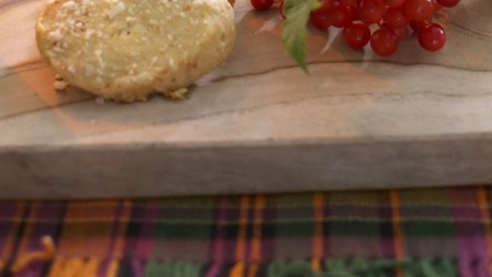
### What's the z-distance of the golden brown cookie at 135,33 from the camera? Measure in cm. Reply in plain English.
The range from the camera to the golden brown cookie at 135,33 is 49.3 centimetres.

